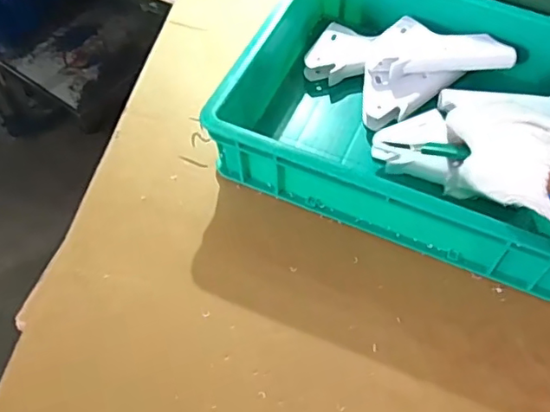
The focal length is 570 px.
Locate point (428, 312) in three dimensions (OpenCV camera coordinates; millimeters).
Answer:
(130, 87, 474)

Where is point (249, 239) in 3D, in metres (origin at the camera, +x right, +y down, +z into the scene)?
(-0.019, 0.028, 0.511)

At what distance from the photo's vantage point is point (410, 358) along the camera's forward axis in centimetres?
45.4

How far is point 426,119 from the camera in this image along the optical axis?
0.535 m

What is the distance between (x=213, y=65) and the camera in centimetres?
61.4

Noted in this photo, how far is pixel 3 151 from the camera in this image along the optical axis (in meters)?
1.627

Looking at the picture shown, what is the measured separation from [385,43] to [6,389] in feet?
1.475

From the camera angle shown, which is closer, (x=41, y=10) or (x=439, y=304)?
(x=439, y=304)

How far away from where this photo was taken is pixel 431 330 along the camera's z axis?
1.534 feet

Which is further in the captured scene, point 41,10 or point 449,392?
point 41,10

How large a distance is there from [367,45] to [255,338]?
1.031 ft

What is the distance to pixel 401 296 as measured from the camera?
0.479 m

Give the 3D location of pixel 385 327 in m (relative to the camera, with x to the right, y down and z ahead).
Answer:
(0.093, 0.097, 0.466)

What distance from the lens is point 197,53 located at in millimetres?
621

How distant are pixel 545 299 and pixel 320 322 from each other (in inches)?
7.47

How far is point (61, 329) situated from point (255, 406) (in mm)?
164

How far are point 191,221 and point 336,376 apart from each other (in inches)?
7.22

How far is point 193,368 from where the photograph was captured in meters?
0.458

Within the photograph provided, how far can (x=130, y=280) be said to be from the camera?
48.9 cm

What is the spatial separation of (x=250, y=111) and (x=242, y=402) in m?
0.261
